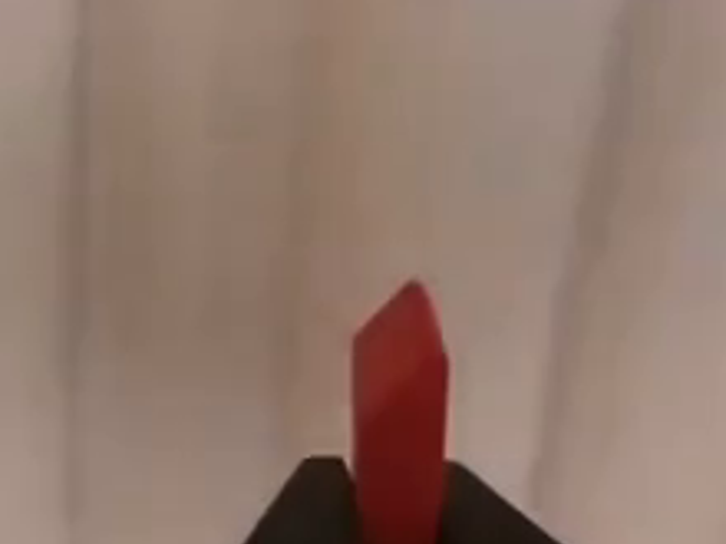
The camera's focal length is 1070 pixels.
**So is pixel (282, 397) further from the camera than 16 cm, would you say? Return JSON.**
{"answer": false}

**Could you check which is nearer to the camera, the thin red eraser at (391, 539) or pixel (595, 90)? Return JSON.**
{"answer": "thin red eraser at (391, 539)"}

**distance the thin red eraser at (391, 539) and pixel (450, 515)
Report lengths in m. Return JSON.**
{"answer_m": 0.005}

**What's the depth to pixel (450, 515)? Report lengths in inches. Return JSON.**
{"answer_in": 3.6}

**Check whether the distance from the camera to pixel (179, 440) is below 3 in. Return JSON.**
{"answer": false}

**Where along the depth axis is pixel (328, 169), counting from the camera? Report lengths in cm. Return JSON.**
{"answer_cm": 11.9}

